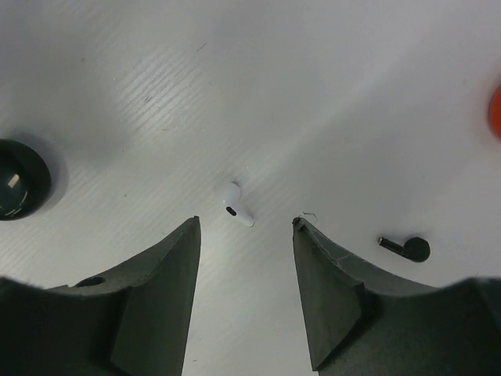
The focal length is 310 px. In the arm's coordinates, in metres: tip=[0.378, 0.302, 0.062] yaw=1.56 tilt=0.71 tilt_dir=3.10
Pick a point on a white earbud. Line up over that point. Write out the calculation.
White earbud: at (232, 192)
Going straight down, the gripper lands at: (245, 201)
Gap right in the image ≈ -0.009 m
Gap up in the image ≈ 0.006 m
Image right, in the arm's axes = (cos(yaw), sin(yaw)) = (cos(1.56), sin(1.56)) = (0.011, 1.000)
Image up, in the arm's axes = (-sin(yaw), cos(yaw)) = (-1.000, 0.011)
Move = gap right × image right + gap up × image up = -0.009 × (0.011, 1.000) + 0.006 × (-1.000, 0.011) = (-0.006, -0.009) m
Target = tip + move = (0.378, 0.302) + (-0.006, -0.009) = (0.372, 0.293) m
Length of the move = √((-0.006)² + (-0.009)²) = 0.011 m
Already lined up (within 0.02 m)? 0.011 < 0.02, so yes
